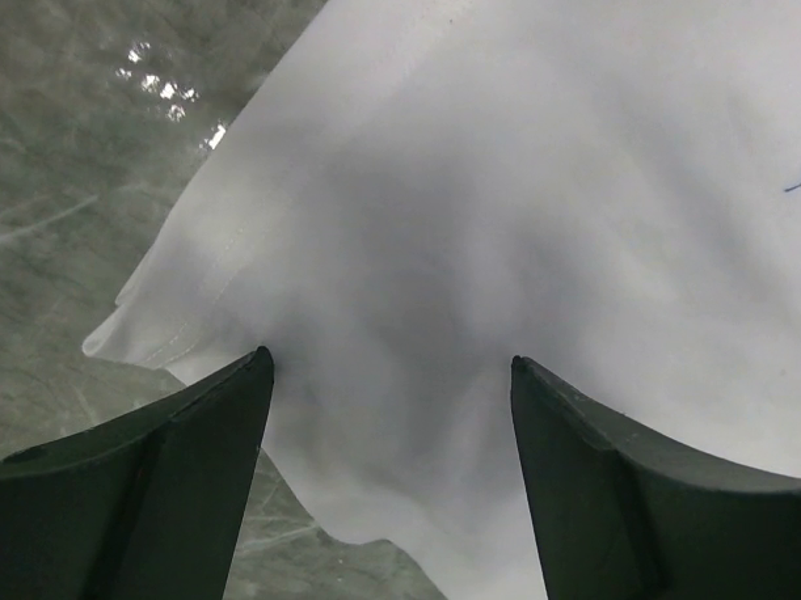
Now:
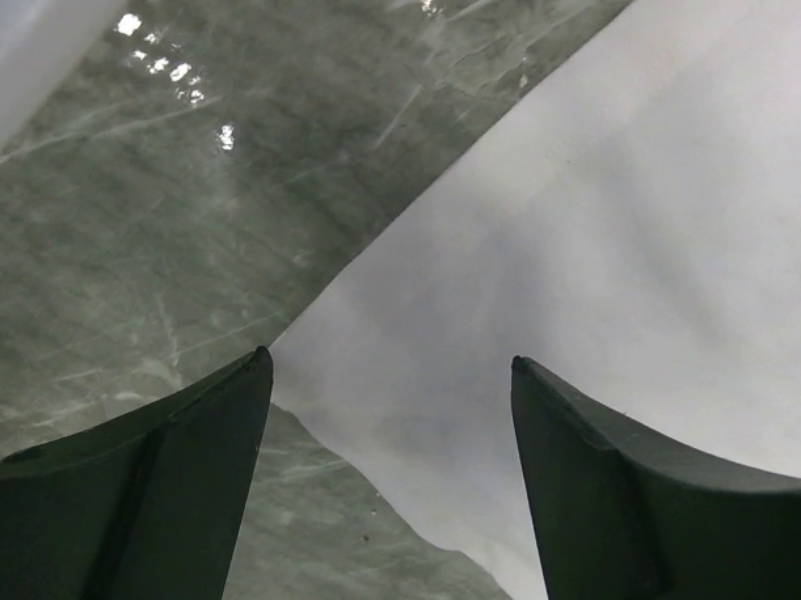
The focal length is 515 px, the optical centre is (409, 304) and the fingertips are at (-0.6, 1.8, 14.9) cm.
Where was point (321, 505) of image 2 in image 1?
[284, 574]
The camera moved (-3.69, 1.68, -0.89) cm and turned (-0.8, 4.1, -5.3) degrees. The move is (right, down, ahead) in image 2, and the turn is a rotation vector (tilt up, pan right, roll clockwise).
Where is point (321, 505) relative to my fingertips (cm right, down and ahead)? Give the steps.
In image 1: (284, 574)
Lens distortion: small
Corrected for the turn = (284, 574) rotated by (0.8, -4.1, 5.3) degrees = (221, 556)
Disparity in x = 221 − 321 = -100 px
Pixels from centre = 221 − 409 = -188 px
Depth = (focal length × move right − pixels from centre × move ahead) / disparity = (515 × (-3.69) − (-188) × (-0.89)) / (-100) = (-1900.35 − 167.32) / (-100) = -2067.67 / (-100) = 20.7 cm
Right of the camera = (x − centre x) × depth / focal length = (321 − 409) × 20.7 / 515 = -3.5 cm
Down from the camera = (y − centre y) × depth / focal length = (505 − 304) × 20.7 / 515 = 8.1 cm
From the fingertips = (right, down, depth) − fingertips = (-3.5, 8.1, 20.7) − (-0.6, 1.8, 14.9) = (-2.9, 6.3, 5.8) cm
Would closing now pinch that exact spot? no
